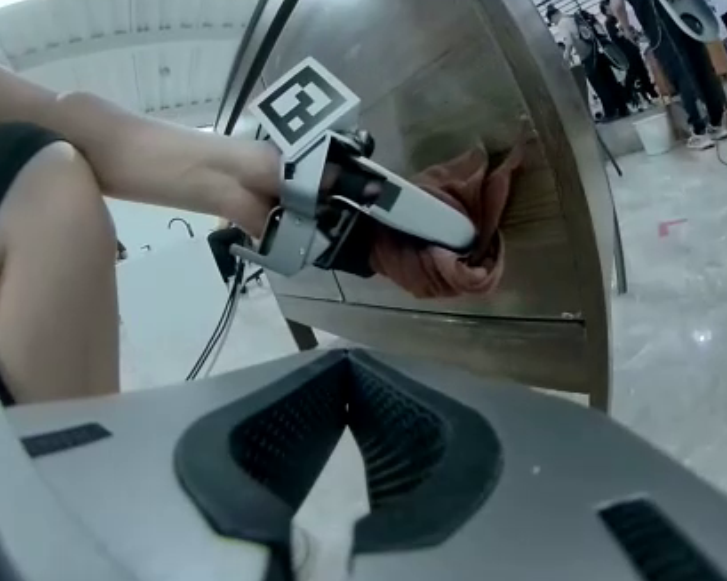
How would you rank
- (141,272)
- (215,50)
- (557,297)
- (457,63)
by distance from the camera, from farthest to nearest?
(215,50) > (141,272) > (557,297) > (457,63)

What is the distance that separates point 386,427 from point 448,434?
3.2 centimetres

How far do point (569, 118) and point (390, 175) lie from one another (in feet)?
0.456

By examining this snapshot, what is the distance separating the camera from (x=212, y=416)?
0.220 feet

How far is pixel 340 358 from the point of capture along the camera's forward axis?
0.353 feet

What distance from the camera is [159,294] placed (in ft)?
5.441

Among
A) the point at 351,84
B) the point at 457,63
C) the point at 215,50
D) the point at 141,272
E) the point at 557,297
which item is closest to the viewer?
the point at 457,63

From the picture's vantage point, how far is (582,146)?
0.142 meters

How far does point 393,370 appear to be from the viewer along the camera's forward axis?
9.8 centimetres

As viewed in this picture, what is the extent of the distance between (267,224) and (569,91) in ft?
0.830

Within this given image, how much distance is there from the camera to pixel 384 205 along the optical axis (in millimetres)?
173

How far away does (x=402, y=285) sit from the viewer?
223 mm

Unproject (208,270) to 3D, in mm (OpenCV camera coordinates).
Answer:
(-1129, -103, 1812)

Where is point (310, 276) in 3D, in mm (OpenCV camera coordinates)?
(-112, -28, 565)

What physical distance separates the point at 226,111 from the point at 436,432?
0.760 metres

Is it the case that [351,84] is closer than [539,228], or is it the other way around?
[539,228]

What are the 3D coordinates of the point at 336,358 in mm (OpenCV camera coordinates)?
(-10, 27, 107)

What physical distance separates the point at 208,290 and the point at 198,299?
104mm

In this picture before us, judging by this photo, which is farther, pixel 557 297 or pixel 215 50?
pixel 215 50

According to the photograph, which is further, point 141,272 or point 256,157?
point 141,272

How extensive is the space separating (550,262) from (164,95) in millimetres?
4500

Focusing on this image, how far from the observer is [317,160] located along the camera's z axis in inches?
6.29

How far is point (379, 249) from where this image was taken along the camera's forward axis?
8.56 inches
